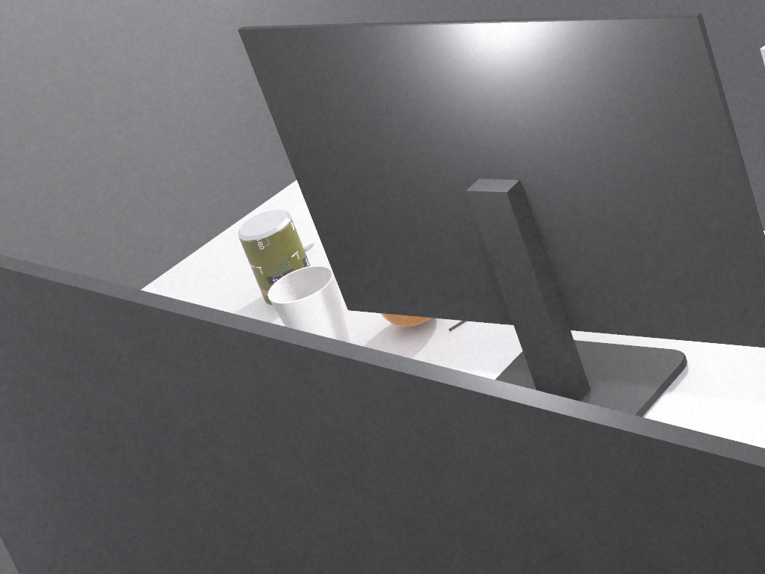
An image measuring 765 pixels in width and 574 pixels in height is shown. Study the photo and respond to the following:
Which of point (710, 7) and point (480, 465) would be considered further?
point (710, 7)

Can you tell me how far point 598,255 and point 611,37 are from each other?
0.28 metres

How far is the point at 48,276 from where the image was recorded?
238.6 centimetres

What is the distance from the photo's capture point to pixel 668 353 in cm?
240.4

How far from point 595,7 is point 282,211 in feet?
8.37

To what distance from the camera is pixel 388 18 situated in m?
5.65

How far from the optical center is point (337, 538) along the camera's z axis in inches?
87.12

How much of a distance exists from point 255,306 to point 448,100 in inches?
26.95

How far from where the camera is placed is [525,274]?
2.31 meters

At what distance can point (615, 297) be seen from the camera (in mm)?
2286

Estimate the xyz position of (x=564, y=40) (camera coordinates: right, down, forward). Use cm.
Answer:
(17.9, -24.3, 212.6)

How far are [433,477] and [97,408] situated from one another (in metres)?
0.61

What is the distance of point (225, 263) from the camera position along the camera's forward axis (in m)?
3.02

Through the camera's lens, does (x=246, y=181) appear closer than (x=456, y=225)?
No

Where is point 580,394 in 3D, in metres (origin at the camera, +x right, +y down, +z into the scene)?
(0.219, 0.118, 2.377)

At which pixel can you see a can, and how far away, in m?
(272, 247), 2.802 m

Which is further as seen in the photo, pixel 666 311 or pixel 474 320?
pixel 474 320

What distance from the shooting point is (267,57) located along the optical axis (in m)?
2.41
